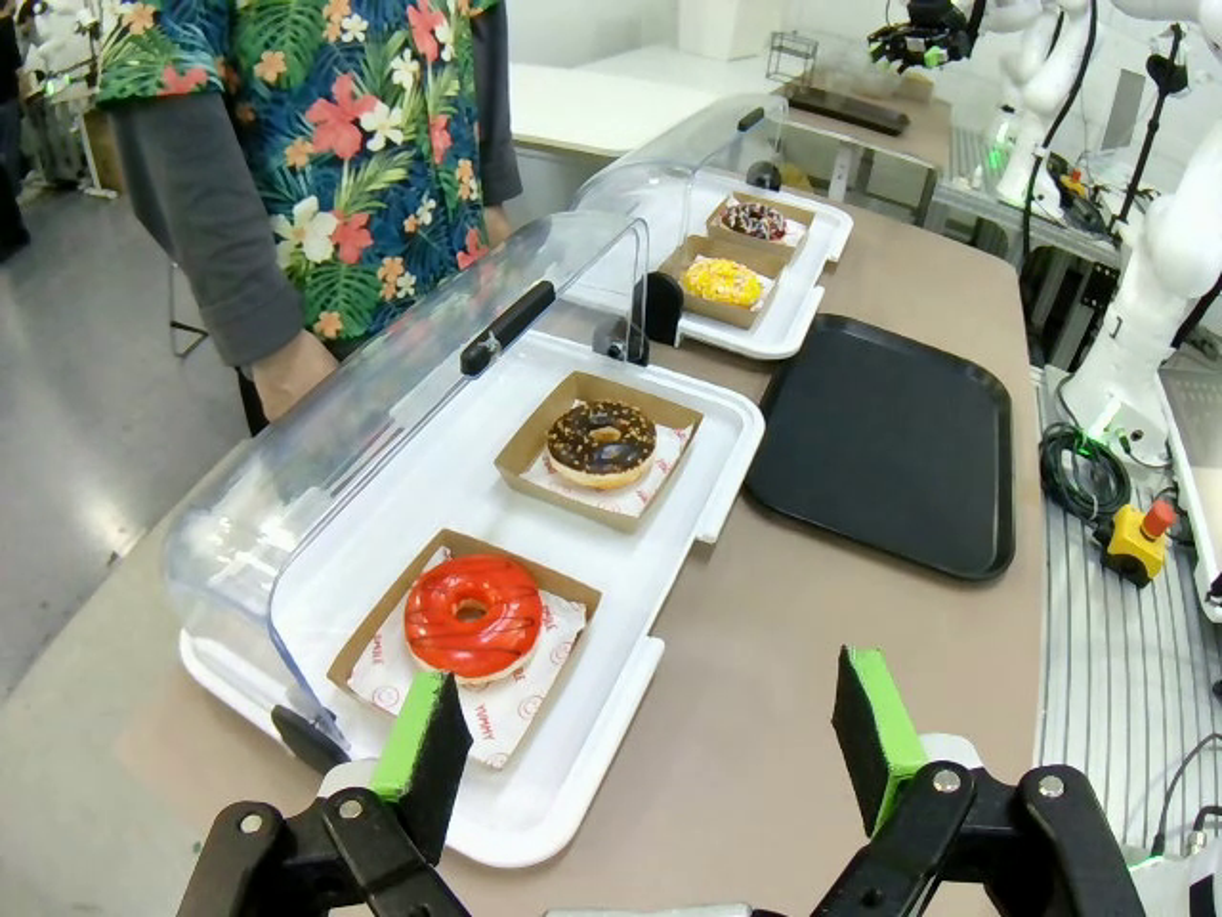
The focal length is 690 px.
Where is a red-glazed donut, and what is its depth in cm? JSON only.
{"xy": [472, 619], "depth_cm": 45.4}
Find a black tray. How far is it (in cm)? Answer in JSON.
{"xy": [884, 449], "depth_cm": 64.3}
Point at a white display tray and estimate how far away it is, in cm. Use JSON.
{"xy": [520, 812], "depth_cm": 38.2}
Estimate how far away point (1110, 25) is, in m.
1.82
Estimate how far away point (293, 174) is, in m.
0.53
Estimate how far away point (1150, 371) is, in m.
0.79
